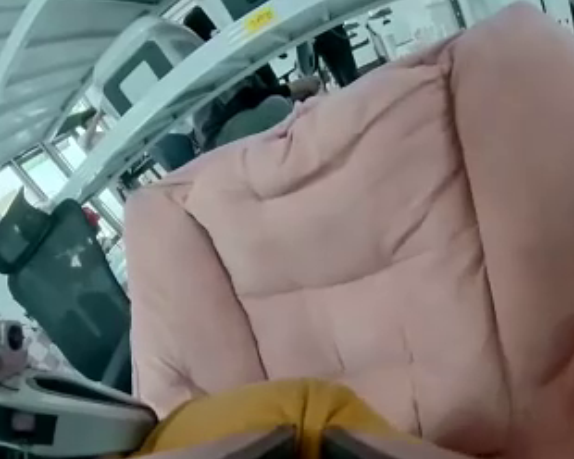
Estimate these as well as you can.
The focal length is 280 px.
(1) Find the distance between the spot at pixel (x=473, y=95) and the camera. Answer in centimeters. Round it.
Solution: 24 cm or so.
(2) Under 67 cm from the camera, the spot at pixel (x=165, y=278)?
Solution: yes
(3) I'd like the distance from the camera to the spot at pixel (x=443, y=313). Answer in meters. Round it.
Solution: That's 0.29 m.
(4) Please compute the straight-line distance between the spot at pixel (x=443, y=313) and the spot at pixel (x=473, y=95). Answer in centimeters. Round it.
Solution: They're about 24 cm apart.
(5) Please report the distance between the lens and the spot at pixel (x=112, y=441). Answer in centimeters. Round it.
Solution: I'd estimate 12 cm.
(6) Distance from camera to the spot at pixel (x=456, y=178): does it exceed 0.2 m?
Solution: yes
